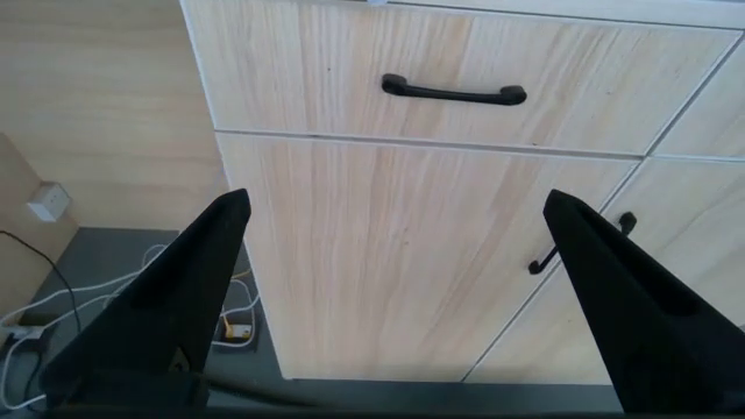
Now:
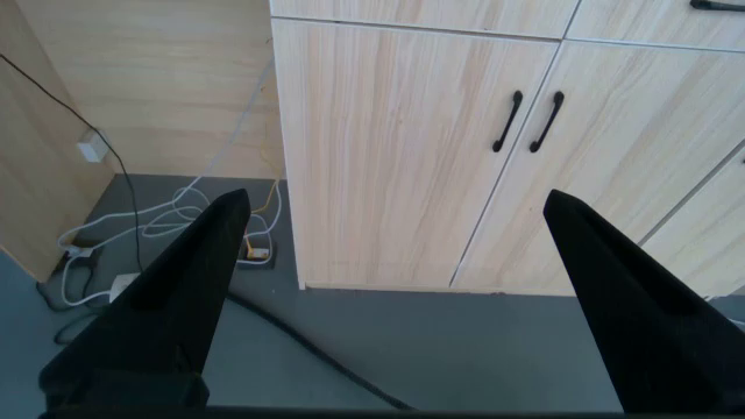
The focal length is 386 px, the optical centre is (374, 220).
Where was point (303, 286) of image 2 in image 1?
[288, 377]
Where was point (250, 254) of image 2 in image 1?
[229, 333]
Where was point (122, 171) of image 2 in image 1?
[88, 225]
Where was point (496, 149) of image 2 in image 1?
[535, 271]
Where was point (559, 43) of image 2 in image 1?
[640, 160]
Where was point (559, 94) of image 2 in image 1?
[628, 215]
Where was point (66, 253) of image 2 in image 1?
[11, 335]
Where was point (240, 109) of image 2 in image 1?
[217, 164]
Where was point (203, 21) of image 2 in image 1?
[166, 70]
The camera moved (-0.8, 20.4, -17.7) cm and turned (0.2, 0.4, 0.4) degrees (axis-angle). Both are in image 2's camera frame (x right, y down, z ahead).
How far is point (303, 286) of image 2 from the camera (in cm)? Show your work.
Same point in image 1: (288, 377)
Lens distortion: small
With the camera's turn undone = (288, 377) rotated by (-0.2, -0.4, -0.4) degrees = (286, 379)
Shift in y = 379 - 286 = 93 px
Pixels from centre = 379 - 220 = 159 px
Depth = (focal length × move down - pixels from centre × move ahead) / shift = (386 × 20.4 - 159 × (-17.7)) / 93 = (7874.4 - (-2814.3)) / 93 = 10688.7 / 93 = 114.9 cm
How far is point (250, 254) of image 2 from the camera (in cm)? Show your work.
Same point in image 1: (229, 333)
Lens distortion: small
With the camera's turn undone = (229, 333) rotated by (-0.2, -0.4, -0.4) degrees = (227, 336)
Shift in y = 336 - 254 = 82 px
Pixels from centre = 336 - 220 = 116 px
Depth = (focal length × move down - pixels from centre × move ahead) / shift = (386 × 20.4 - 116 × (-17.7)) / 82 = (7874.4 - (-2053.2)) / 82 = 9927.6 / 82 = 121.1 cm
